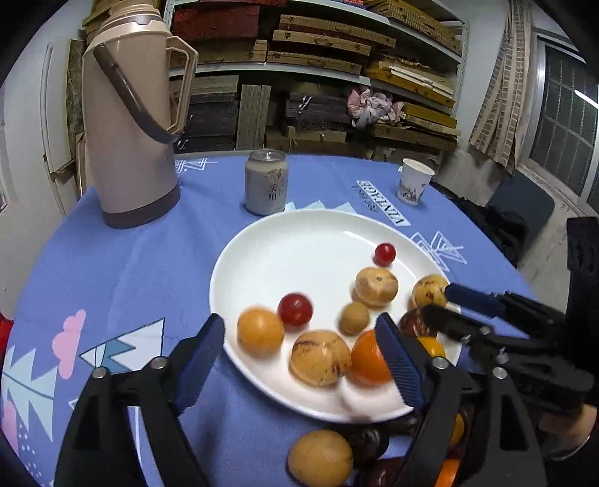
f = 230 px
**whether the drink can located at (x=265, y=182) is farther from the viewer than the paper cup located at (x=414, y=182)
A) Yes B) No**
B

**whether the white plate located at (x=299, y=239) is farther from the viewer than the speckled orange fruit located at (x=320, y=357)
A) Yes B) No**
A

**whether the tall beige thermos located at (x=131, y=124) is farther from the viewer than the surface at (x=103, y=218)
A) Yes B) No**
B

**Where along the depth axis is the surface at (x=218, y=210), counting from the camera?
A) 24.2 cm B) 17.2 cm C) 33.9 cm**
C

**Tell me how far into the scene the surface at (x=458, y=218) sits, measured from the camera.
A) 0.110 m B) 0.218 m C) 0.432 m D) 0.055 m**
C

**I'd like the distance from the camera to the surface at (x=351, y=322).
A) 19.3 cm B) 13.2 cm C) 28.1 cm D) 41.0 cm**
A

